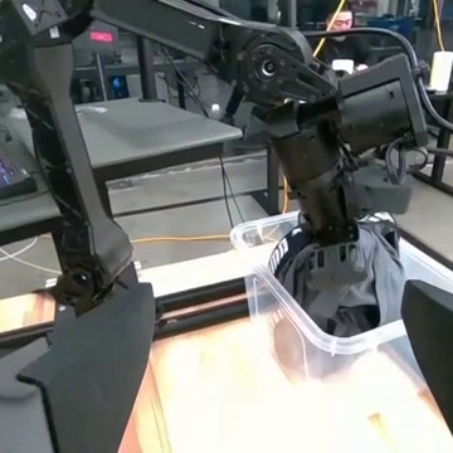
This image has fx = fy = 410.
side offset from the fingertips to the grey cloth at 381,283 (m): right by 0.133
gripper approach offset of the grey cloth at 381,283 (m): 0.291
